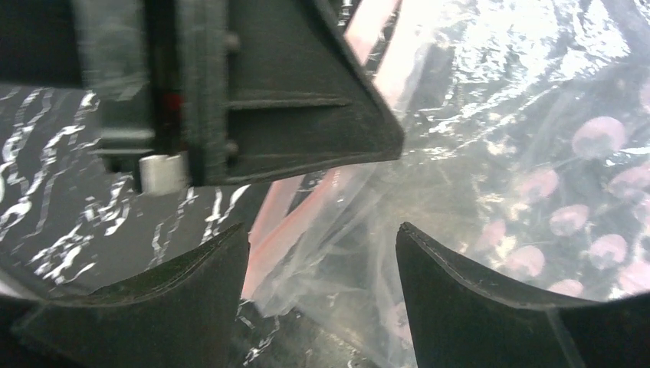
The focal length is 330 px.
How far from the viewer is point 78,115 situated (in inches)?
14.60

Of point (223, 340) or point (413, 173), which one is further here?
point (413, 173)

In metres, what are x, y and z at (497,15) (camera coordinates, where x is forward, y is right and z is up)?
(0.315, 0.164, 0.165)

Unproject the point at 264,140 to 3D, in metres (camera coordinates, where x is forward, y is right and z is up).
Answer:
(0.107, -0.020, 0.015)

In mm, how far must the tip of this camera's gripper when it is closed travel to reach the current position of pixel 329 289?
161

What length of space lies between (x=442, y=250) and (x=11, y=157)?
481 mm

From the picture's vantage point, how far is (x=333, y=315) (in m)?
0.288

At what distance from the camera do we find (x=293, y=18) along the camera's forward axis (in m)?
0.098

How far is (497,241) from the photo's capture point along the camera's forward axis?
279 millimetres

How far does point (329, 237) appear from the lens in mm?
302

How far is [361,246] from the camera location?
11.65 inches

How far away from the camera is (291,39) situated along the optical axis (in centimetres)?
10.0

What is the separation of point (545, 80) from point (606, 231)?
0.457ft

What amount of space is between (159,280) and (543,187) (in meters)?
0.303

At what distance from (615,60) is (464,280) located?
1.092 ft

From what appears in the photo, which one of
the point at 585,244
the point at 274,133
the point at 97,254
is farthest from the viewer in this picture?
the point at 97,254

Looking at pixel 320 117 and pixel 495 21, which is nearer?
pixel 320 117

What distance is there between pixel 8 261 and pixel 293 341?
32.2cm

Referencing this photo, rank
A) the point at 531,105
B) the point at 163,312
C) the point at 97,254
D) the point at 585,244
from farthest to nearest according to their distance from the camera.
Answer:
the point at 97,254 > the point at 531,105 > the point at 585,244 > the point at 163,312

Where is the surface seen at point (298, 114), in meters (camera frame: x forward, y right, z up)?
(0.110, -0.009, 0.024)

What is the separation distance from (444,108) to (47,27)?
11.55 inches

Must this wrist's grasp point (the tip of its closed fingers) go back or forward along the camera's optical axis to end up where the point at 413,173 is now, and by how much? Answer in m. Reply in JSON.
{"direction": "forward", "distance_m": 0.151}

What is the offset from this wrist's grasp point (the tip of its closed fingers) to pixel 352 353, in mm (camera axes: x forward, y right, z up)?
(131, 24, -122)

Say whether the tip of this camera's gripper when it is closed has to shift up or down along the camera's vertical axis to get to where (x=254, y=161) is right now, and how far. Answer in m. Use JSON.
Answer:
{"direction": "up", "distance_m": 0.027}

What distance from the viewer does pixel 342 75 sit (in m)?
0.112

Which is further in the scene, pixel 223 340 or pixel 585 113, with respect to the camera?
pixel 585 113

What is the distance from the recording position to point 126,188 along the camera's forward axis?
344 mm
